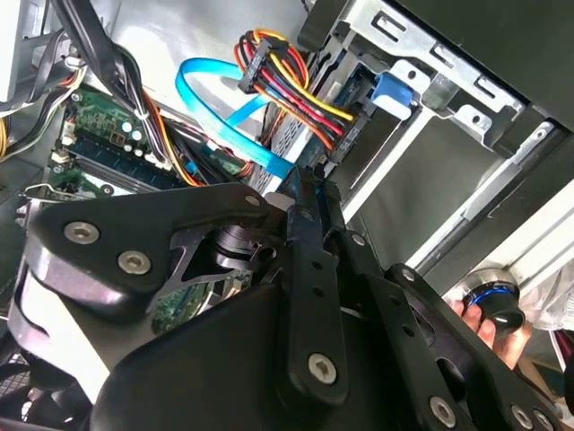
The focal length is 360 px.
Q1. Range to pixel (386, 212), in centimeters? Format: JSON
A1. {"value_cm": 26.7}

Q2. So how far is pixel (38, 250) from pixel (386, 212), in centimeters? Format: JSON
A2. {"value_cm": 23.6}

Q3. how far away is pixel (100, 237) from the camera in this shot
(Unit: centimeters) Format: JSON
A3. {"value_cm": 7.1}

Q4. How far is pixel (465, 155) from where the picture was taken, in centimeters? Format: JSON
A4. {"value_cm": 20.2}

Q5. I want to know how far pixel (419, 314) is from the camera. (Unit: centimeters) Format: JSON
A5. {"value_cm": 10.8}

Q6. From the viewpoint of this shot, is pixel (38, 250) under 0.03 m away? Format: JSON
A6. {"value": false}

